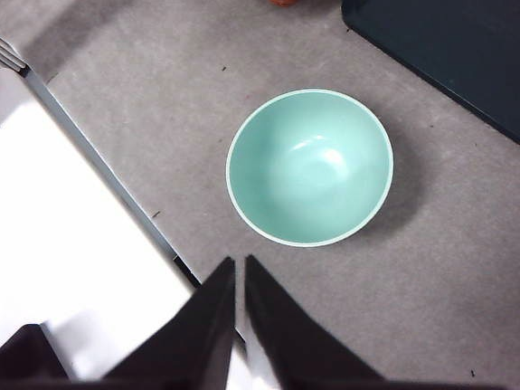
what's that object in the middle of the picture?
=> it's an empty teal bowl.
Could you tell me whether the empty teal bowl located at (310, 166) would fit into a gap 200 mm wide? (yes/no)
=> Yes.
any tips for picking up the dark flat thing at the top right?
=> grip it firmly by its edge and keep it level as you lift.
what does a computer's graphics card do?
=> it works out the images that get shown on the screen.
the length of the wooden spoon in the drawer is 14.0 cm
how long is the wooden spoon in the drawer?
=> 14.0 cm
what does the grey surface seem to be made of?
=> stone or concrete, by the look of it
